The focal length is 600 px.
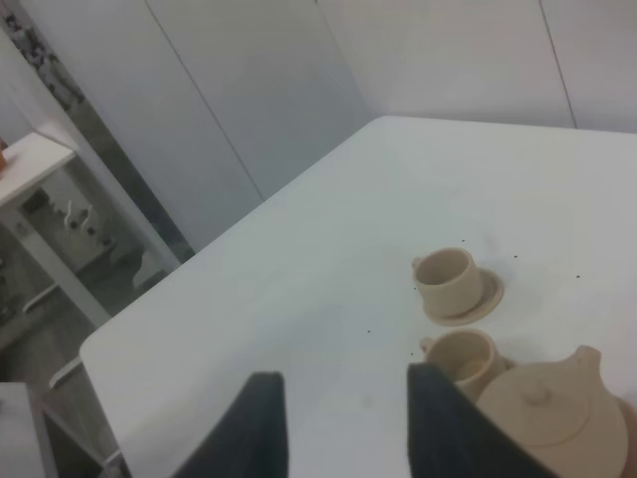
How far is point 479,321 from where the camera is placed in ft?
1.694

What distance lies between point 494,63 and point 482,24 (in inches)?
2.00

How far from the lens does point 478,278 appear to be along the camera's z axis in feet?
1.694

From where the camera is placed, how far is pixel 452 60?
2.637 ft

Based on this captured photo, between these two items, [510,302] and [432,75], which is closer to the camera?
[510,302]

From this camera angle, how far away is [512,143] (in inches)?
29.08

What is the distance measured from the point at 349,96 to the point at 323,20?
5.29 inches

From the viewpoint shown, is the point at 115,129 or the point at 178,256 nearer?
the point at 115,129

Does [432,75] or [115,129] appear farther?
[115,129]

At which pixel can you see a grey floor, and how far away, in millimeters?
[39,328], 2675 millimeters

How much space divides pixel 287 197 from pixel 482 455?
843mm

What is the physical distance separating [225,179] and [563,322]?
1.197 metres

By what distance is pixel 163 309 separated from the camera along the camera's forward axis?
79.5 centimetres

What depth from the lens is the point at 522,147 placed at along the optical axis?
2.361ft

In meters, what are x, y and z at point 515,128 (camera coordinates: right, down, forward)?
(0.253, -0.144, 0.767)

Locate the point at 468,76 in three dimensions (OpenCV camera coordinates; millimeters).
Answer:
(202, -219, 798)

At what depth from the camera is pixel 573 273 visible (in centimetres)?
51.1

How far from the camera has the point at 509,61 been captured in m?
0.723
